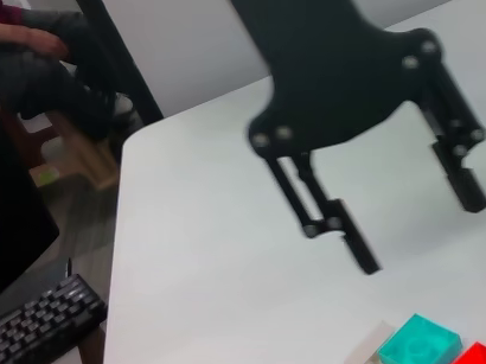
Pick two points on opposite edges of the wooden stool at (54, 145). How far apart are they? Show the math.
Physical size: about 21.8 cm
Edges: (47, 184), (60, 114)
Apparent size = sqrt((60 - 47)^2 + (184 - 114)^2) = 71 px
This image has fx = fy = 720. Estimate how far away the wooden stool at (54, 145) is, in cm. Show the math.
Distance = focal length * physical size / apparent size = 720 * 21.8 / 71 = 221.1 cm
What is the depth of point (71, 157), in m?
2.205
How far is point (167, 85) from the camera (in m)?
0.783
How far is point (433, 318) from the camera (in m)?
0.393
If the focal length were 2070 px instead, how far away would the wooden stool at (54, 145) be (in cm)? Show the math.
Distance = focal length * physical size / apparent size = 2070 * 21.8 / 71 = 635.6 cm
